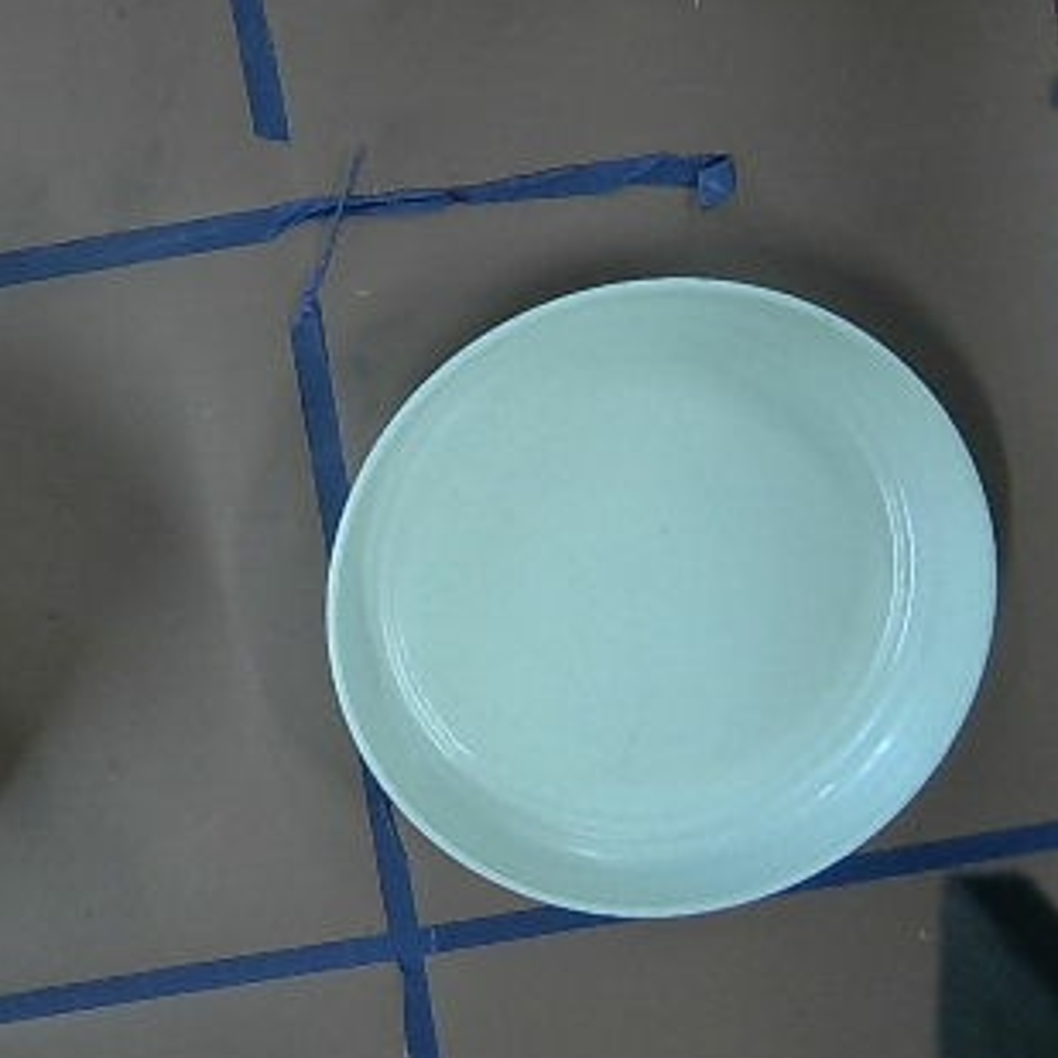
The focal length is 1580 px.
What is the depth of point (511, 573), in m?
0.474
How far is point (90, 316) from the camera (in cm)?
46.7
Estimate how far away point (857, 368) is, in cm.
45.3
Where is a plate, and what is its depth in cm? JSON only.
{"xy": [669, 583], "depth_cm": 47.7}
